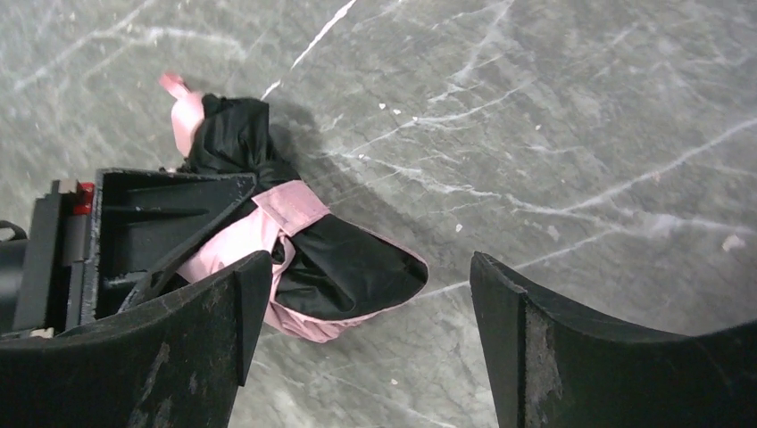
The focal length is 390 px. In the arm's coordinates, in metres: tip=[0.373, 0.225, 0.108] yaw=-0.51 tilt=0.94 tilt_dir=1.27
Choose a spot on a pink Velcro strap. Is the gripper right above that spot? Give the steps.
Pink Velcro strap: pixel (290, 202)
Where the gripper would land: (405, 251)
Error right in the image ≈ -0.061 m
Error up in the image ≈ 0.027 m
Image right, in the arm's axes = (cos(yaw), sin(yaw)) = (cos(-0.51), sin(-0.51)) = (0.873, -0.488)
Image up, in the arm's axes = (-sin(yaw), cos(yaw)) = (0.488, 0.873)
Move = error right * image right + error up * image up = -0.061 * (0.873, -0.488) + 0.027 * (0.488, 0.873) = (-0.040, 0.053) m
Goal = tip + move = (0.373, 0.225) + (-0.040, 0.053) = (0.333, 0.278) m
Length of the move = sqrt((-0.040)^2 + 0.053^2) = 0.066 m
Lined up (within 0.02 m)? 0.066 >= 0.02, so no
